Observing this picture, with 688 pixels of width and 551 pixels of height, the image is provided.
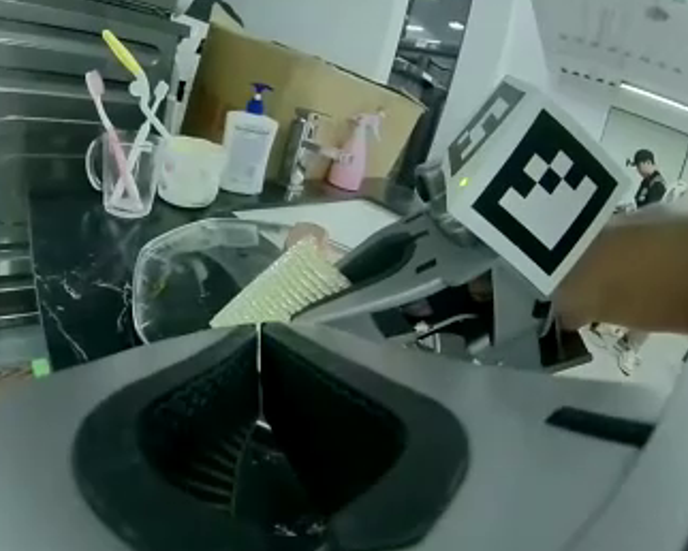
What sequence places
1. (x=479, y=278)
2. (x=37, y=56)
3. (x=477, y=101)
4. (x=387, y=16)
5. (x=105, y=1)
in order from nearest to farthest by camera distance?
(x=479, y=278) < (x=37, y=56) < (x=105, y=1) < (x=387, y=16) < (x=477, y=101)

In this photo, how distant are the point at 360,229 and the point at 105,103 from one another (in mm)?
604

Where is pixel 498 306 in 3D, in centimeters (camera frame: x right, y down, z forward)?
(7.3, 1.7, 15.9)

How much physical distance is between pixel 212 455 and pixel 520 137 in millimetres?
156

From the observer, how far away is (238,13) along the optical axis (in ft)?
4.533

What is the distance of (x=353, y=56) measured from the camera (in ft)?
3.700

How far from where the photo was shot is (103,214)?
319 mm

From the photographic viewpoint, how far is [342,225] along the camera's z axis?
61.8 centimetres

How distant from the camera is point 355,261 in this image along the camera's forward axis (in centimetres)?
23.8

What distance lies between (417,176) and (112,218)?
347 millimetres

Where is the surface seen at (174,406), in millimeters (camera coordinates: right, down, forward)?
(-35, 32, 67)

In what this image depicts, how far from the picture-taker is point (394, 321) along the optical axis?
0.186 metres

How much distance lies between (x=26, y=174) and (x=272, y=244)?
1.861 ft

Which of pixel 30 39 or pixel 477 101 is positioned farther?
pixel 477 101

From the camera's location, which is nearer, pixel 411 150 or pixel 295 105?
pixel 295 105

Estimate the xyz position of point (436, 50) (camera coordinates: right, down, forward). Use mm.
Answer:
(1727, -3459, 4474)

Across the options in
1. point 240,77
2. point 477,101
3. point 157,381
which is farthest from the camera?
point 477,101

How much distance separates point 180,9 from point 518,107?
81.3cm

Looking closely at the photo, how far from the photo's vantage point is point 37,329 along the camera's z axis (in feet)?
2.140

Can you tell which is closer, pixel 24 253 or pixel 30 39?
pixel 30 39

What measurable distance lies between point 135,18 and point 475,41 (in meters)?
1.871

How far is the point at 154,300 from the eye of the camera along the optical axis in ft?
0.822

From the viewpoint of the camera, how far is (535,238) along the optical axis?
0.140 m
